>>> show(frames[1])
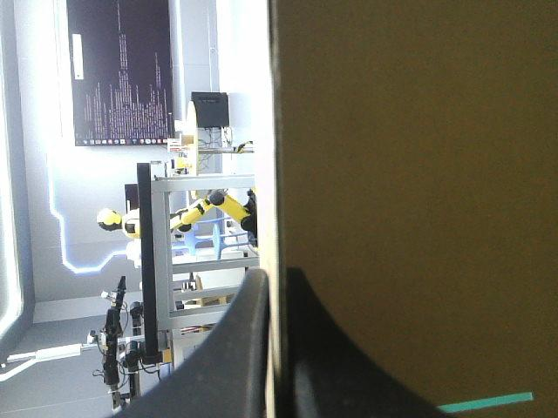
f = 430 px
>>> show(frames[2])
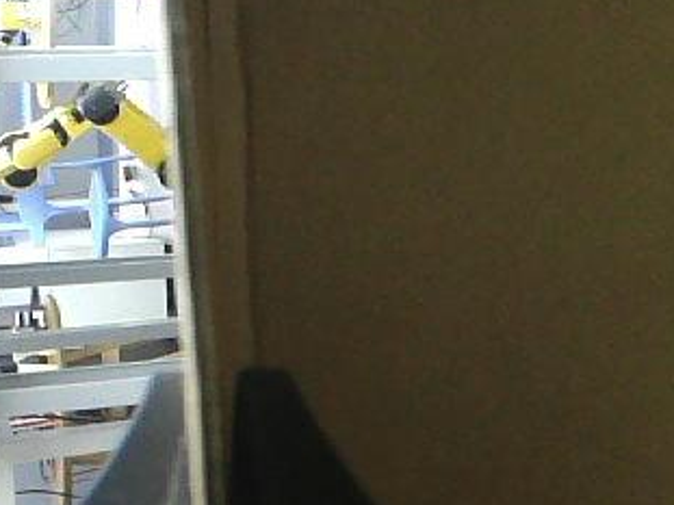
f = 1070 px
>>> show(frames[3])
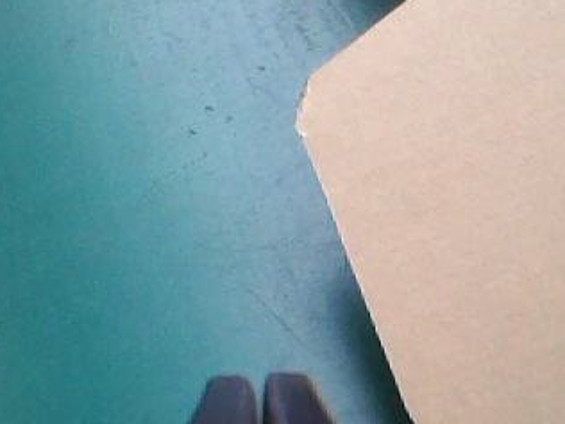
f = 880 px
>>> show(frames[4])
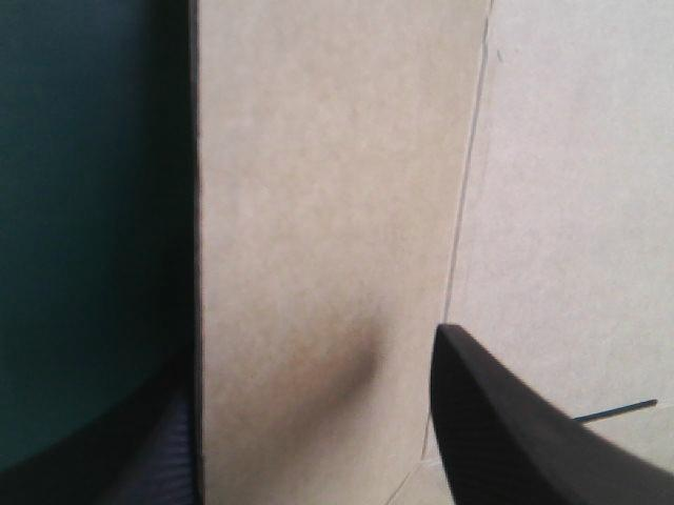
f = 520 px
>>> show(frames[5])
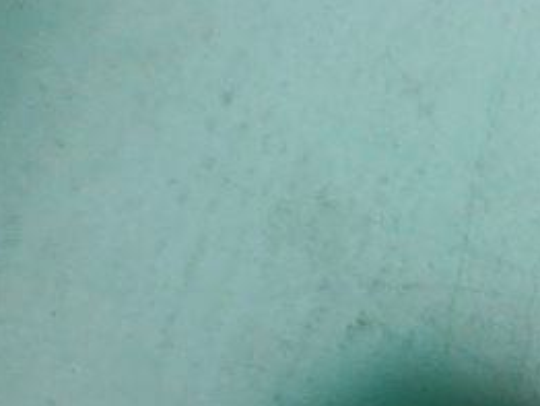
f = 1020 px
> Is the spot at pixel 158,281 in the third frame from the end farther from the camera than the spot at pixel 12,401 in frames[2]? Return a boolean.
false
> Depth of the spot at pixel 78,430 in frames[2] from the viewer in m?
about 1.77 metres
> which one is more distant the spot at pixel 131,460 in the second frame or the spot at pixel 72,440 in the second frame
the spot at pixel 72,440 in the second frame
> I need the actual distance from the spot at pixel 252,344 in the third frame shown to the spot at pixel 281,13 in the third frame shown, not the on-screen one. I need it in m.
about 0.16 metres
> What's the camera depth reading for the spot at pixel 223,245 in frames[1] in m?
about 3.67 metres
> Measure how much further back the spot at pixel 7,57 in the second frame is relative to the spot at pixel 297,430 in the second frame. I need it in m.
about 1.46 metres
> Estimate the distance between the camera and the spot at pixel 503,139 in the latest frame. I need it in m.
about 0.37 metres
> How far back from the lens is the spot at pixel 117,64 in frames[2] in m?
about 1.71 metres
